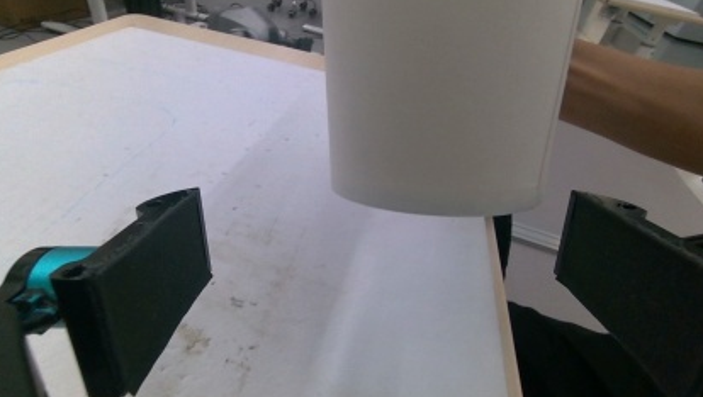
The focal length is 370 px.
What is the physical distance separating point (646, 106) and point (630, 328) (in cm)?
24.9

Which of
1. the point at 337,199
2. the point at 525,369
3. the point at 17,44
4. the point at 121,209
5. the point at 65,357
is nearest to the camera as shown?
the point at 65,357

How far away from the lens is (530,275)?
3.965 feet

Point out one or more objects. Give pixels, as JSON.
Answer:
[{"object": "cup", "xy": [444, 104]}]

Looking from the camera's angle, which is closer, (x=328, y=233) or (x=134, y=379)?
(x=134, y=379)

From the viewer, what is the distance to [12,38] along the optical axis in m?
1.83

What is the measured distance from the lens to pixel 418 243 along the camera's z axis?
0.941ft

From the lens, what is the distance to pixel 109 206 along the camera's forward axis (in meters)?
0.26

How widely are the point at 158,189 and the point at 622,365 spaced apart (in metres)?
0.44

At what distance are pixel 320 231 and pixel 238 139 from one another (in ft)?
0.47

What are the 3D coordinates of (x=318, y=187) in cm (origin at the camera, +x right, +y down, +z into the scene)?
(-2.9, -1.0, 32.0)

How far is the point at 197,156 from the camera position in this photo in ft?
1.06

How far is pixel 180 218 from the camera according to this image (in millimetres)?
83

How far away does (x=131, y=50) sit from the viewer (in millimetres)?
475

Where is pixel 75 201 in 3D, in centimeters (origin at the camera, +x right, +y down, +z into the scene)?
(-19.5, 0.2, 25.5)

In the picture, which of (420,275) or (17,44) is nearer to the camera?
(420,275)

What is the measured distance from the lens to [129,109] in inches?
14.27

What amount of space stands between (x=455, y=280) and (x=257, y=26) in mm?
2014
